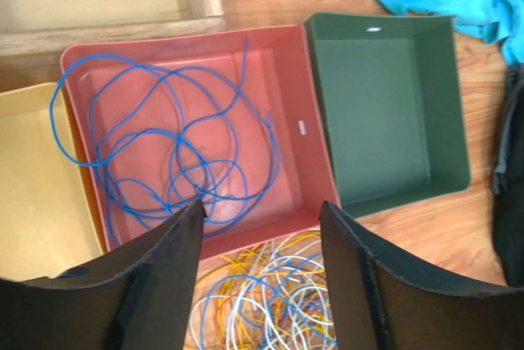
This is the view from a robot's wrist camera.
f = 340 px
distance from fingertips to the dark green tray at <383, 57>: 13.5 inches
